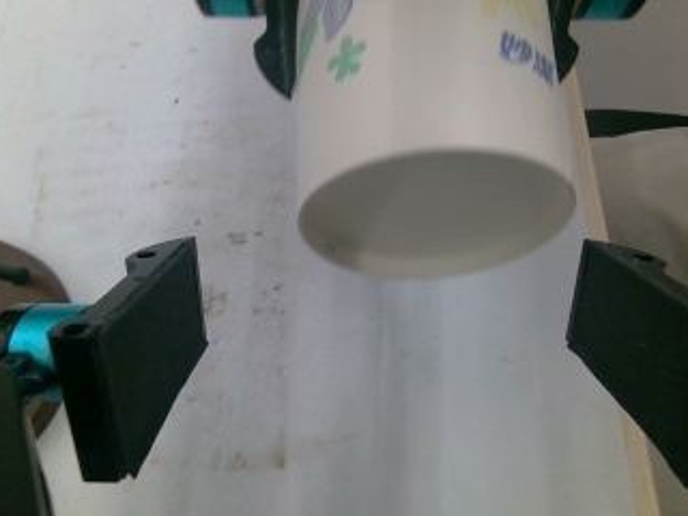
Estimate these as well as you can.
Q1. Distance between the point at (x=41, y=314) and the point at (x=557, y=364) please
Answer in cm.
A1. 18.8cm

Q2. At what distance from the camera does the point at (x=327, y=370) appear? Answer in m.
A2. 0.199m

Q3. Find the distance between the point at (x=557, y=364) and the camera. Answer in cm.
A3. 19.7cm

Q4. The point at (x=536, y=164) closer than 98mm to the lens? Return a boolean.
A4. True

